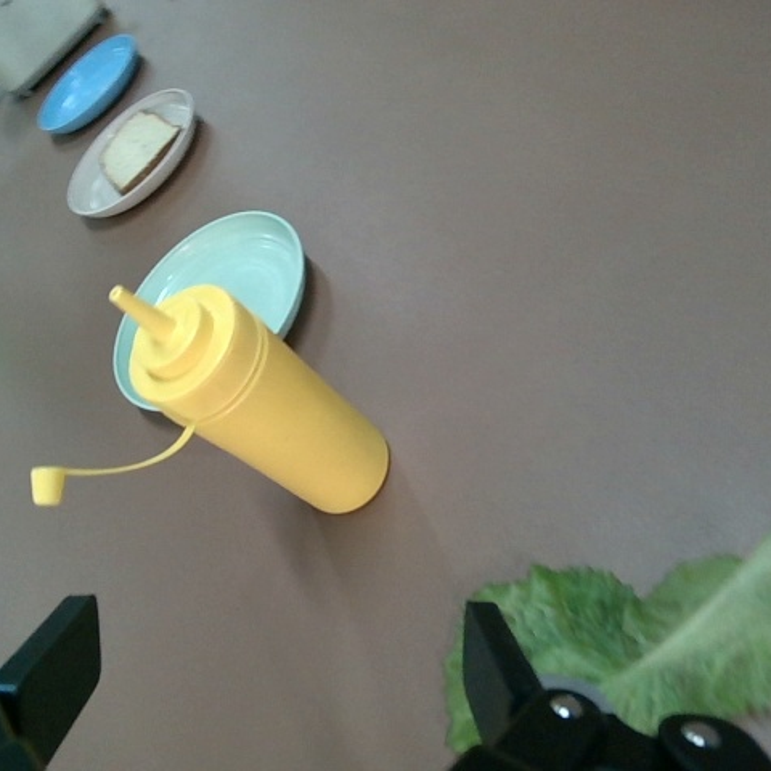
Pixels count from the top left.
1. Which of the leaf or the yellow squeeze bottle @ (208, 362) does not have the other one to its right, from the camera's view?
the leaf
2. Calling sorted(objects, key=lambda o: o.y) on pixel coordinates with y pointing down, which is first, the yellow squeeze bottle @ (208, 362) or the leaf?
the yellow squeeze bottle
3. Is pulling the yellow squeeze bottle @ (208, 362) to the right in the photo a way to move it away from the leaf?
no
